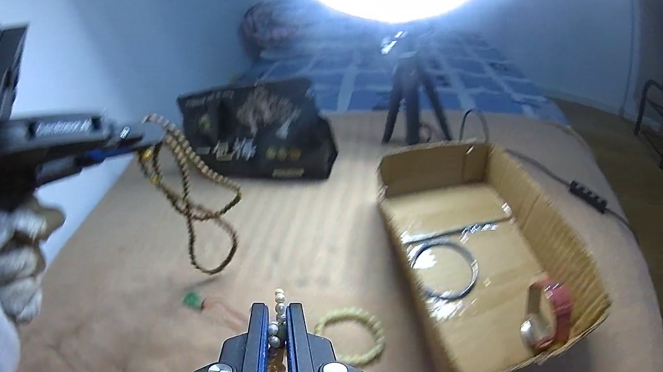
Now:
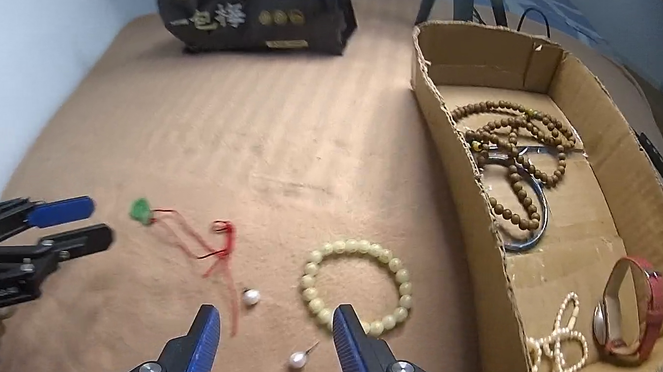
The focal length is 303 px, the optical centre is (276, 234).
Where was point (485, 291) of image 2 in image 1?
[426, 324]
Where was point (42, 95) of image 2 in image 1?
[77, 196]
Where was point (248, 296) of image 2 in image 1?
hidden
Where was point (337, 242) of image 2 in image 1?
[334, 311]
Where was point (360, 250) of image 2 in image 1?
[349, 314]
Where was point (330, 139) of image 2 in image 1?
[325, 247]
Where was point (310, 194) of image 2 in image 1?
[314, 284]
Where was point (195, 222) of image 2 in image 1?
[236, 306]
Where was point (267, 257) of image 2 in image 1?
hidden
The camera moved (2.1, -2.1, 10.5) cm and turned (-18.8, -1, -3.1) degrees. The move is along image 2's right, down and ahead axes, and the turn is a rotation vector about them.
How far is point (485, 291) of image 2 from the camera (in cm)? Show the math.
Same point in image 1: (426, 324)
Lens distortion: too large to triangulate
Depth by eye ≈ 11.6 cm
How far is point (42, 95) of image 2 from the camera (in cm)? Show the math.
Same point in image 1: (77, 196)
Lens distortion: too large to triangulate
Depth by eye ≈ 37.8 cm
